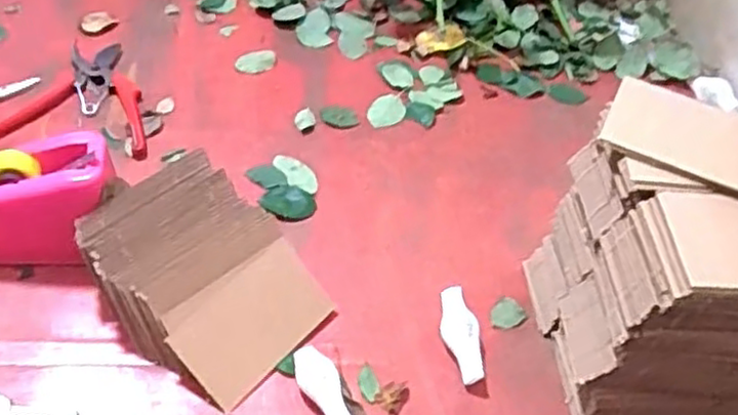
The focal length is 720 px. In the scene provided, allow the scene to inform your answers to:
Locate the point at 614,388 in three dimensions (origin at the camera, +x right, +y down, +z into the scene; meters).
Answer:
(0.187, 0.139, 0.575)

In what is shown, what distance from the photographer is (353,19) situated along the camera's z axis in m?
0.937

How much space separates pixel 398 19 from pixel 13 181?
1.850 feet

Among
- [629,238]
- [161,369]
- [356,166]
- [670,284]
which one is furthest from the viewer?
[356,166]

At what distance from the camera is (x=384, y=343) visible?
2.148 ft

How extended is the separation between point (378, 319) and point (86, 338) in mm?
262

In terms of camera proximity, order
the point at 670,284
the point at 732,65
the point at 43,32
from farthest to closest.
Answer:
the point at 43,32, the point at 732,65, the point at 670,284

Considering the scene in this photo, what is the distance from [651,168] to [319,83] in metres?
0.435

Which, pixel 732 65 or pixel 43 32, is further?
pixel 43 32

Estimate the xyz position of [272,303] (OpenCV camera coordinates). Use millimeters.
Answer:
(-84, 84, 620)

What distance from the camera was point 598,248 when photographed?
1.892 ft

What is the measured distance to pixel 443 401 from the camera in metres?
0.619

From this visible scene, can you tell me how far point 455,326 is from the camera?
25.01 inches

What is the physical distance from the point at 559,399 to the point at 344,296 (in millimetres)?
206

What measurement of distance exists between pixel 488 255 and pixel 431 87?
25.0 centimetres

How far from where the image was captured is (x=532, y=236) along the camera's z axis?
73.2 cm

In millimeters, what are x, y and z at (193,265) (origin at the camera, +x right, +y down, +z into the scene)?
(-156, 52, 629)

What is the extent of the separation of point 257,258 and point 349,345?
0.370ft

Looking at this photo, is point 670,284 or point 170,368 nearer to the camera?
point 670,284

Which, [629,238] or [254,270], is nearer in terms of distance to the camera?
[629,238]

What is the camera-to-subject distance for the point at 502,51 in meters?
0.931

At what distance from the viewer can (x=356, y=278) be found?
69.8cm

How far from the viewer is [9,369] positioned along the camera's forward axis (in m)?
0.575
